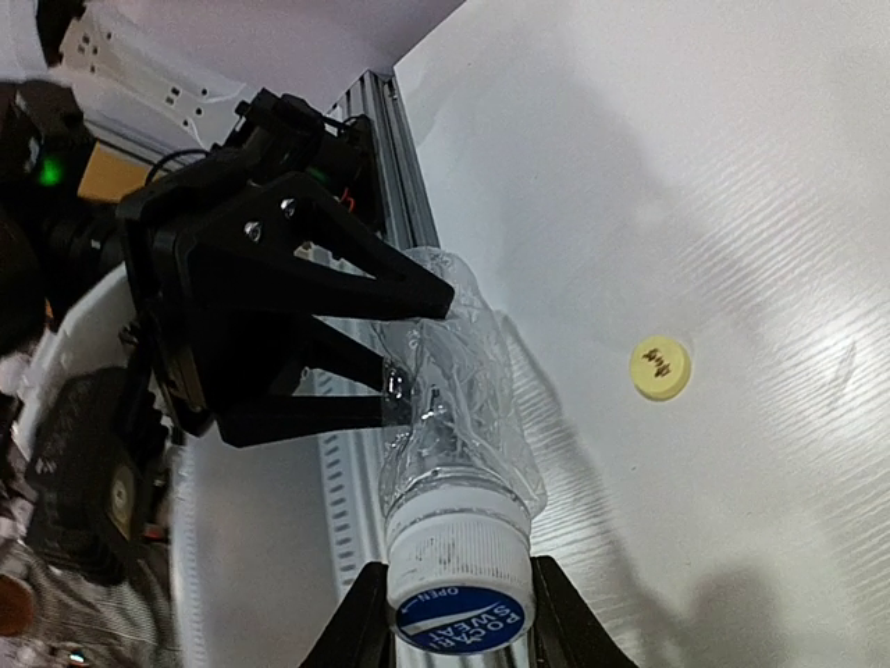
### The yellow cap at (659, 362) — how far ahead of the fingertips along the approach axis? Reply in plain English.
It's 130mm.

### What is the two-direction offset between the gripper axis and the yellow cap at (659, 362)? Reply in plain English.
It's 110mm right and 23mm down in the gripper's frame.

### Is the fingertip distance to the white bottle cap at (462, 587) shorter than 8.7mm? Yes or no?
no

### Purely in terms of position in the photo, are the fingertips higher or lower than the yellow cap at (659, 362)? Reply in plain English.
In the photo, the fingertips appear lower than the yellow cap at (659, 362).

